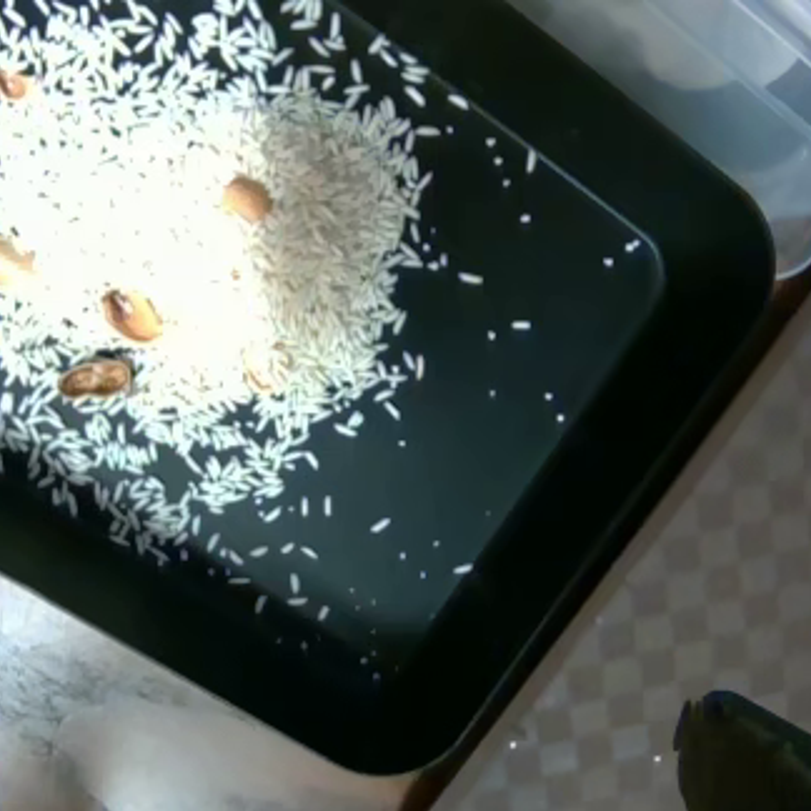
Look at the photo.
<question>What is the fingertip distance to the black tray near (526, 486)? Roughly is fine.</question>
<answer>Close to 0.17 m.</answer>
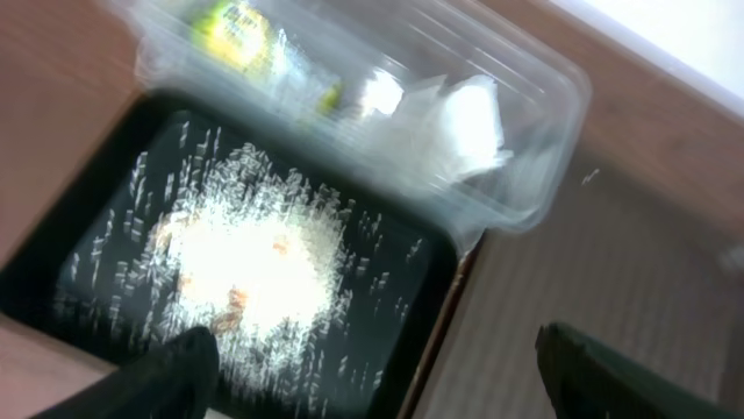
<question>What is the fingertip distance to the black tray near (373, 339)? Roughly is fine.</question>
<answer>Close to 0.22 m.</answer>
